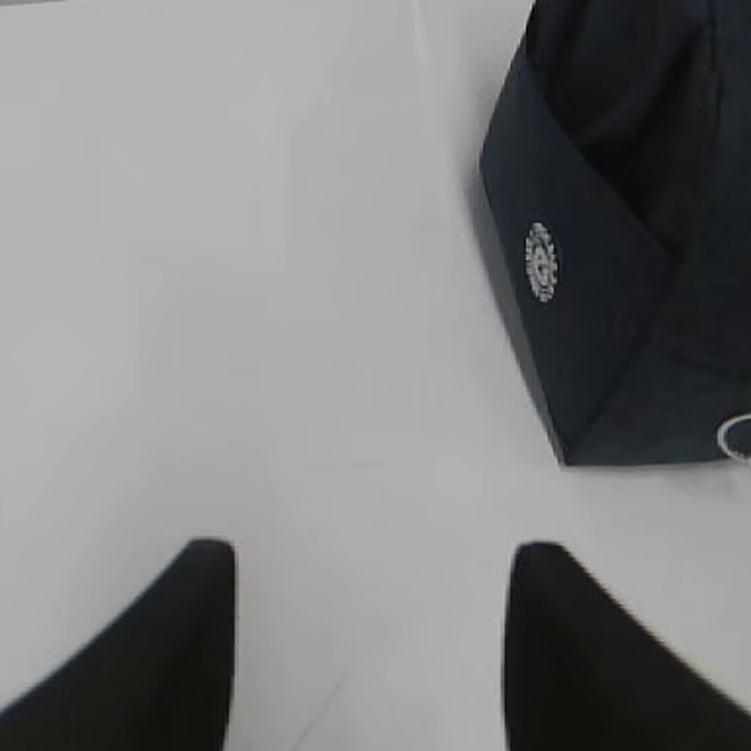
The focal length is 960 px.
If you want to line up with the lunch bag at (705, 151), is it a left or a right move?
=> right
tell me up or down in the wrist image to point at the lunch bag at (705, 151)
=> up
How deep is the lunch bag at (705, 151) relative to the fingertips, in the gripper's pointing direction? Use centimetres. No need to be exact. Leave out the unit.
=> 21
